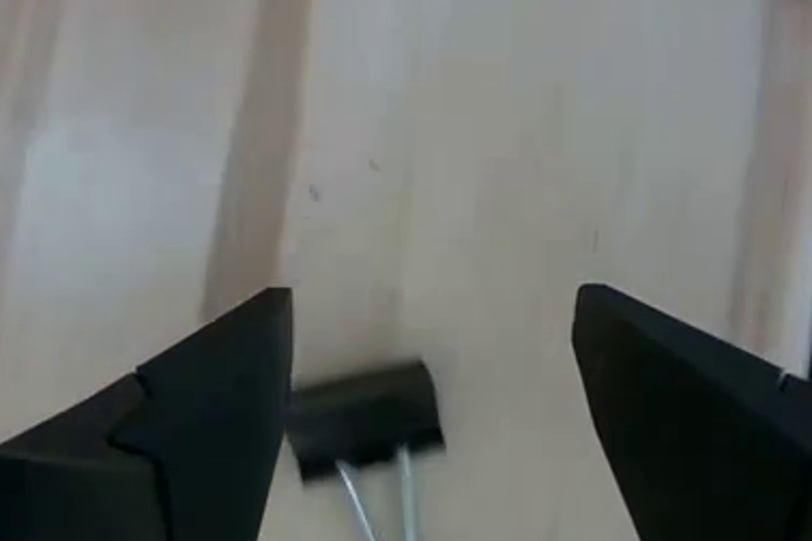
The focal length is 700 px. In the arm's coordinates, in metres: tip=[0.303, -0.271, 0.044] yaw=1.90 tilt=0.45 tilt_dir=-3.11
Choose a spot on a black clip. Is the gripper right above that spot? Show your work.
Black clip: pixel (366, 419)
Where the gripper would land: (390, 302)
Error right in the image: about -0.007 m
Error up in the image: about -0.025 m
Image right, in the arm's axes = (cos(yaw), sin(yaw)) = (cos(1.90), sin(1.90)) = (-0.323, 0.946)
Image up, in the arm's axes = (-sin(yaw), cos(yaw)) = (-0.946, -0.323)
Move = error right * image right + error up * image up = -0.007 * (-0.323, 0.946) + (-0.025) * (-0.946, -0.323) = (0.026, 0.001) m
Goal = tip + move = (0.303, -0.271) + (0.026, 0.001) = (0.329, -0.270) m
Distance to move = sqrt(0.026^2 + 0.001^2) = 0.026 m
Lined up (within 0.02 m)? 0.026 >= 0.02, so no
